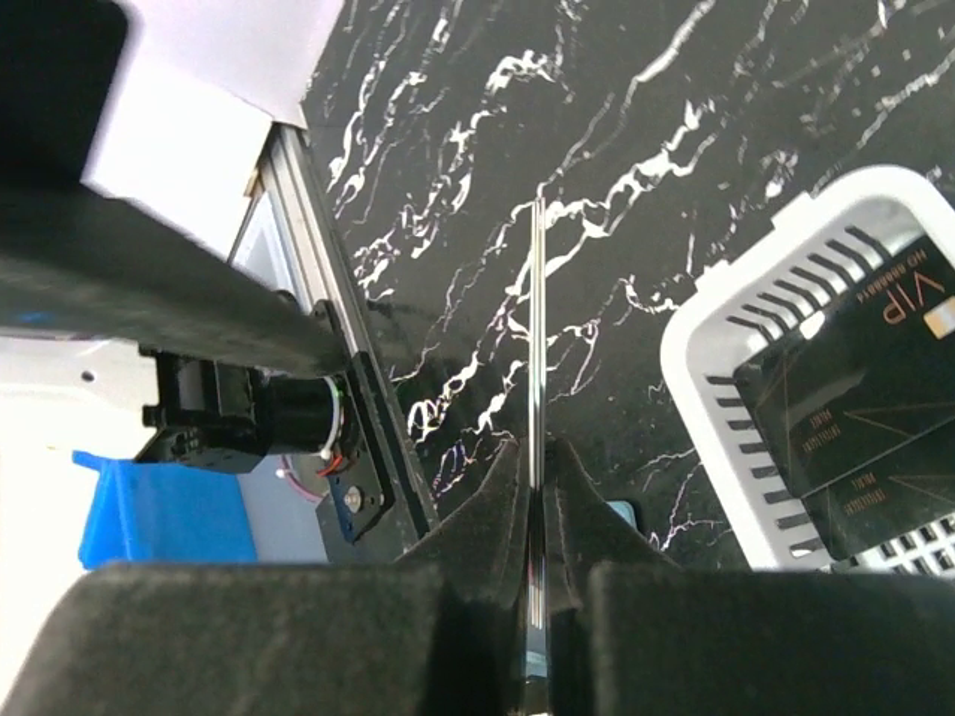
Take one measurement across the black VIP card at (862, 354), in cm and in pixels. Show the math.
Real span ≈ 5.2 cm
Opposite edges: (832, 304), (914, 438)
Span in the image = √((914 − 832)² + (438 − 304)²) = 157 px
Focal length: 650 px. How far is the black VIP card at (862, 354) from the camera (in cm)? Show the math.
Depth = focal length × real span / span in the image = 650 × 5.2 / 157 = 21.5 cm
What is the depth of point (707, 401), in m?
0.239
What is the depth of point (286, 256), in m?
0.628
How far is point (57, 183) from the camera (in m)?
0.132
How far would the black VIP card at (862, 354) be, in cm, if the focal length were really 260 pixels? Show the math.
Depth = focal length × real span / span in the image = 260 × 5.2 / 157 = 8.6 cm
